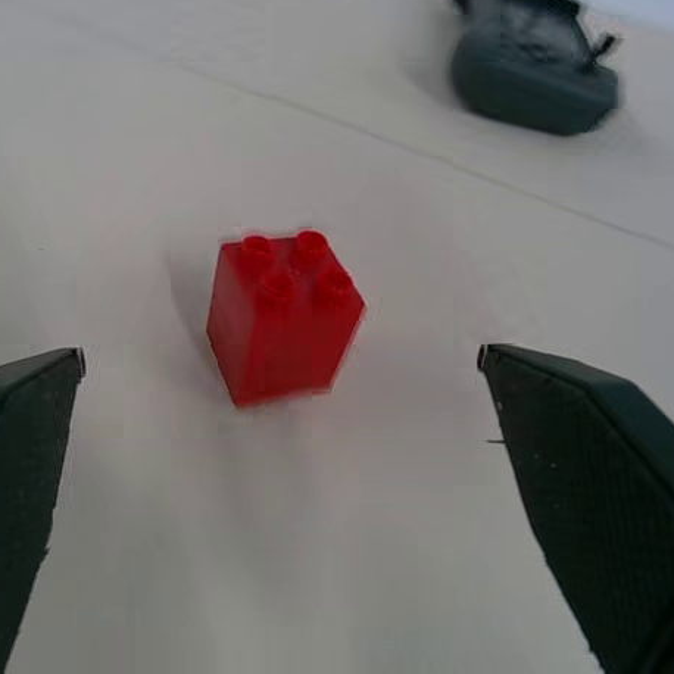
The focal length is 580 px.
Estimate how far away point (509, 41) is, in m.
0.33
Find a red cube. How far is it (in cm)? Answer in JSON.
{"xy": [286, 309], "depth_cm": 14.9}
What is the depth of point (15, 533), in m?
0.07
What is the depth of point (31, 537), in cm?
7.8
